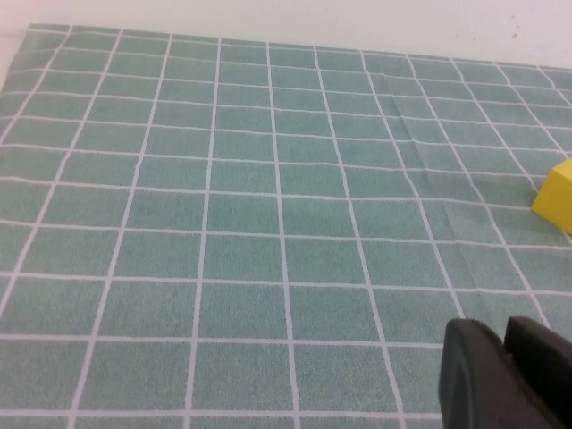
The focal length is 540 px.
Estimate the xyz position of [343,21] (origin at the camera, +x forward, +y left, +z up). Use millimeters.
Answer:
(549, -56, 200)

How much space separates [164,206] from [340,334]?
138 mm

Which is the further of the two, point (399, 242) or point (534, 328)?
point (399, 242)

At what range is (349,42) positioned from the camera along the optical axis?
1.851 ft

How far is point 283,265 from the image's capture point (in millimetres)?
309

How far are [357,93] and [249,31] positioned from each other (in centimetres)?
13.9

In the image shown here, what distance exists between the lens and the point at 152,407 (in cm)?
23.4

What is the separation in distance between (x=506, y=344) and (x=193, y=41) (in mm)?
492

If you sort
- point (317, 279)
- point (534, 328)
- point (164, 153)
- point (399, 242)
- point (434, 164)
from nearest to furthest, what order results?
point (534, 328), point (317, 279), point (399, 242), point (164, 153), point (434, 164)

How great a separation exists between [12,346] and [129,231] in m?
0.090

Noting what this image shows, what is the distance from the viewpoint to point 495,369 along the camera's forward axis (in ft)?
0.299

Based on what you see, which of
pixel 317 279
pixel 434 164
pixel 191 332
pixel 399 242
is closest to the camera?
pixel 191 332

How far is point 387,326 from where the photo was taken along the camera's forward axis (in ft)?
0.931

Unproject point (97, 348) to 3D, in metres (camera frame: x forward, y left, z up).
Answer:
(0.253, 0.088, -0.059)

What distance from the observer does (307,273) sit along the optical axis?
30.6cm

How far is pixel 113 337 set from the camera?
0.259 m

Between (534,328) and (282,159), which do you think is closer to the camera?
(534,328)

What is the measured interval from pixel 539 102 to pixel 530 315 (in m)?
0.292

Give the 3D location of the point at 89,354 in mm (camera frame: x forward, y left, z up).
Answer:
(250, 90, -61)

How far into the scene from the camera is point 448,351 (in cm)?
11.2

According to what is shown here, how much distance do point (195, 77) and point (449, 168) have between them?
231mm

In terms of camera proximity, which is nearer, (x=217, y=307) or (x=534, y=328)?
(x=534, y=328)

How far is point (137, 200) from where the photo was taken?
34.0 cm
